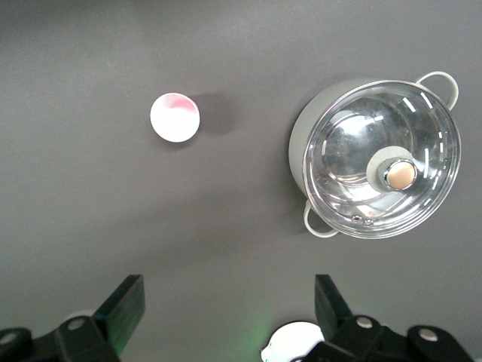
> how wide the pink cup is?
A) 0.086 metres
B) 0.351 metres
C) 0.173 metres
A
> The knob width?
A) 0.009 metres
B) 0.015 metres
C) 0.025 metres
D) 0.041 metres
D
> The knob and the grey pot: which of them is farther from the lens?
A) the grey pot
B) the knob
A
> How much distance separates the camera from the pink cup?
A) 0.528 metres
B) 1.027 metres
A
